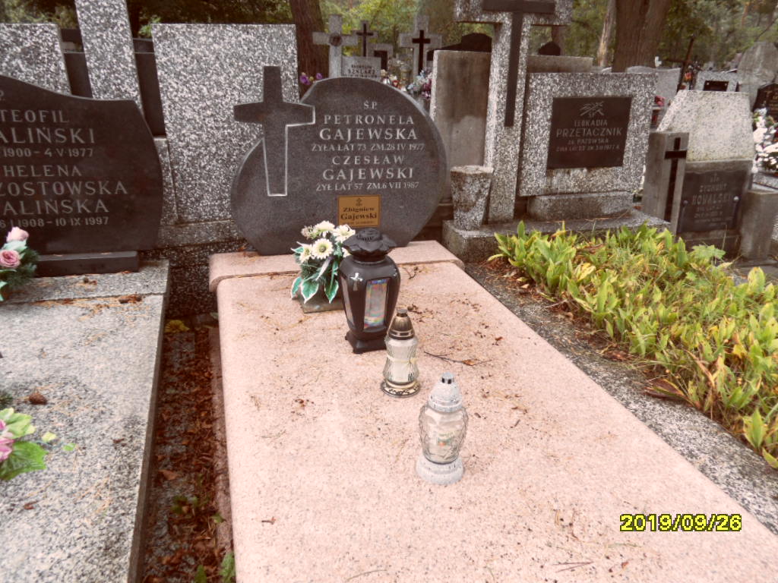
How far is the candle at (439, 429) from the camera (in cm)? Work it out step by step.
Edge pixels: (445, 373), (441, 484)
Real span ≈ 22.3 cm
Span in pixels = √((445 − 441)² + (484 − 373)²) = 111 px
Focal length ≈ 540 px
Distance = focal length × real span / span in pixels = 540 × 22.3 / 111 = 108.5 cm
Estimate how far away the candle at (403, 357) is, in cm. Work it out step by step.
Edge pixels: (400, 307), (400, 397)
Real span ≈ 22.7 cm
Span in pixels = 397 − 307 = 90 px
Distance = focal length × real span / span in pixels = 540 × 22.7 / 90 = 136.2 cm
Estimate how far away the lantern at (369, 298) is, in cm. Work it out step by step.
Edge pixels: (367, 228), (373, 351)
Real span ≈ 35.5 cm
Span in pixels = √((373 − 367)² + (351 − 228)²) = 123 px
Distance = focal length × real span / span in pixels = 540 × 35.5 / 123 = 155.9 cm
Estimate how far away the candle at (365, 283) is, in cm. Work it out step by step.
Edge pixels: (364, 228), (379, 350)
Real span ≈ 35.5 cm
Span in pixels = √((379 − 364)² + (350 − 228)²) = 123 px
Distance = focal length × real span / span in pixels = 540 × 35.5 / 123 = 155.9 cm
